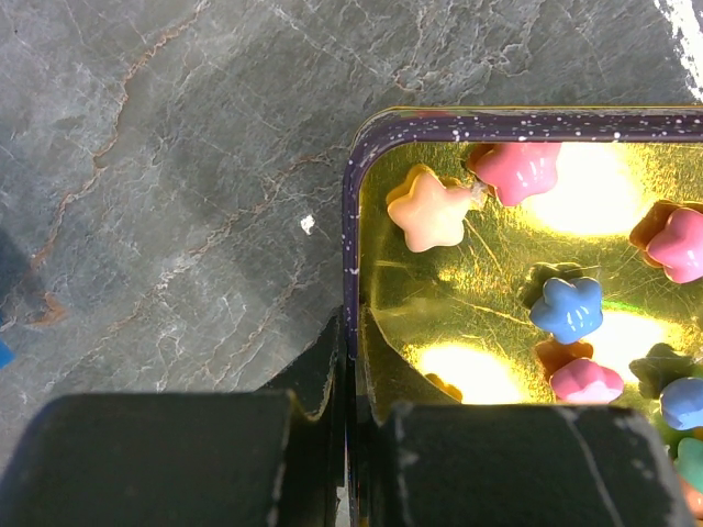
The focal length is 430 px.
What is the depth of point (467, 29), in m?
0.14
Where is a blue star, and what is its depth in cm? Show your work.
Position in the image: (567, 312)
Edge pixels: (566, 281), (566, 344)
Span in the image = 344 − 281 = 63 px
Real span ≈ 2.3 cm
Depth = focal length × real span ÷ span in the image = 430 × 2.3 ÷ 63 = 15.7 cm
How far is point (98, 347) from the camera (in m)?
0.18
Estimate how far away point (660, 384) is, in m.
0.17
